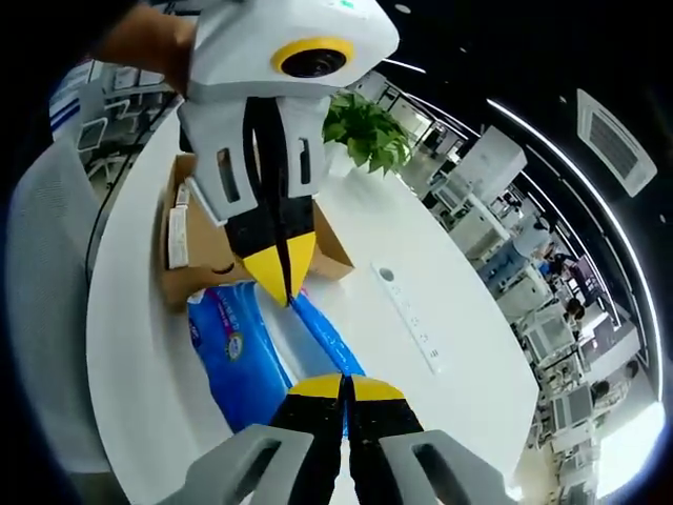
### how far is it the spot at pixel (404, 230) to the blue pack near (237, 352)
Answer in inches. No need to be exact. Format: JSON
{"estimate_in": 27}

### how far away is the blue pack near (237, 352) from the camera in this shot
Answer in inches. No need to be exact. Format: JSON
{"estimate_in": 4}

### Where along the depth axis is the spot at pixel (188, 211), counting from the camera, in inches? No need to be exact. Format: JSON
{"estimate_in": 13}

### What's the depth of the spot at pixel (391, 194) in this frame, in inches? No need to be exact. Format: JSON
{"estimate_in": 36}

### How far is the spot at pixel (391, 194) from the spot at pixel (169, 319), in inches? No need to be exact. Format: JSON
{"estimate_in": 35}

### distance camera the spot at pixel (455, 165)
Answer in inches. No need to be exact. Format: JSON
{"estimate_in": 179}

